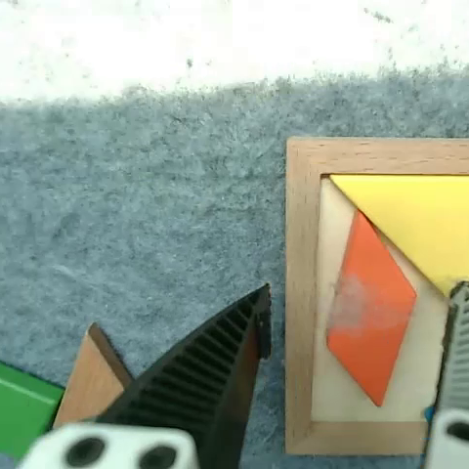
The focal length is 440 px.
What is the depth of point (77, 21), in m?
0.125
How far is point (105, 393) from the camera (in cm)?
16.0
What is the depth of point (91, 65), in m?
0.129
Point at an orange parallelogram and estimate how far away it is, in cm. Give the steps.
Position in the image: (372, 303)
Edge pixels: (334, 300), (408, 319)
Size in the image = sqrt((408 - 334)**2 + (319 - 300)**2) = 76 px
Physical size ~ 2.5 cm
Depth = focal length * physical size / size in the image = 440 * 2.5 / 76 = 14.5 cm
